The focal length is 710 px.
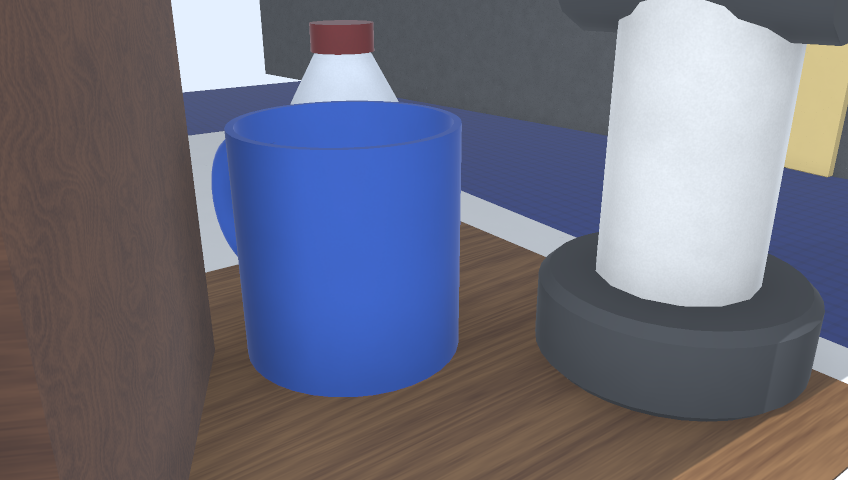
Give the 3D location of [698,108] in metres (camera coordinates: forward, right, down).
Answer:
(0.224, 0.087, -0.042)

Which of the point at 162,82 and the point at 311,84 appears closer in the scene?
the point at 162,82

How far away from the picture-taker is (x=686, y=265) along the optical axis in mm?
243

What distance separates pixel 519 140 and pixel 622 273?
3.124 metres

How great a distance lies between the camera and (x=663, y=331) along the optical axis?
23.4 cm

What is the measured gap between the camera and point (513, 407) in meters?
0.252

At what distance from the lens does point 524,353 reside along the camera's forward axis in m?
0.287

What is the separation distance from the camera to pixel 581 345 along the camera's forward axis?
252 millimetres

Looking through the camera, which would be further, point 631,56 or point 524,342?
point 524,342

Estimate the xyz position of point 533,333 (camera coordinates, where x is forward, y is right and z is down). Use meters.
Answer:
(0.302, 0.047, 0.040)

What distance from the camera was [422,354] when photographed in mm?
264

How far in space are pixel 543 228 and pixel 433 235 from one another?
0.187 metres

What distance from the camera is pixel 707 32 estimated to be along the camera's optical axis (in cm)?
21.6

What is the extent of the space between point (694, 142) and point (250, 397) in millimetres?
177

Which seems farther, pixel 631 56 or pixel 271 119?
pixel 271 119

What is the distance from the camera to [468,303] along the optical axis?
0.329 metres

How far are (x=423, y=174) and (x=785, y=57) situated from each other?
0.392ft
